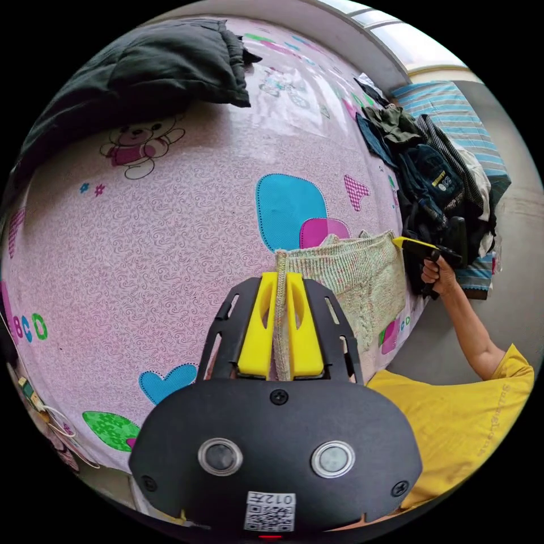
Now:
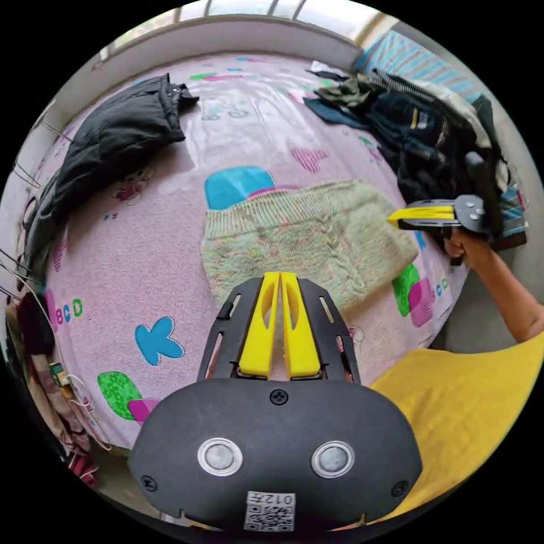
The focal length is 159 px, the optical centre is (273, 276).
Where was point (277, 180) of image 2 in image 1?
[330, 210]
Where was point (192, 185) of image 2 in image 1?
[240, 180]
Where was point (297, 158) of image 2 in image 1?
[347, 189]
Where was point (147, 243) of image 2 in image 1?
[159, 258]
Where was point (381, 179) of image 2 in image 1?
[395, 226]
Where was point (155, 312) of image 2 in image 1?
[172, 358]
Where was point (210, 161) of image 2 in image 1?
[265, 152]
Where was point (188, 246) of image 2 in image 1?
[228, 276]
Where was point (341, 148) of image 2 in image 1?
[377, 187]
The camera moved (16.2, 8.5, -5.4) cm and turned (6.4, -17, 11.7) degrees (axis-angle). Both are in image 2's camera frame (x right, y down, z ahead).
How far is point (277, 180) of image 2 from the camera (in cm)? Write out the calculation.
In image 1: (330, 210)
Lens distortion: too large to triangulate
Depth by eye: about 31.6 cm
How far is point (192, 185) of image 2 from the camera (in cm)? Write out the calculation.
In image 1: (240, 180)
Lens distortion: too large to triangulate
Depth by eye: about 27.9 cm
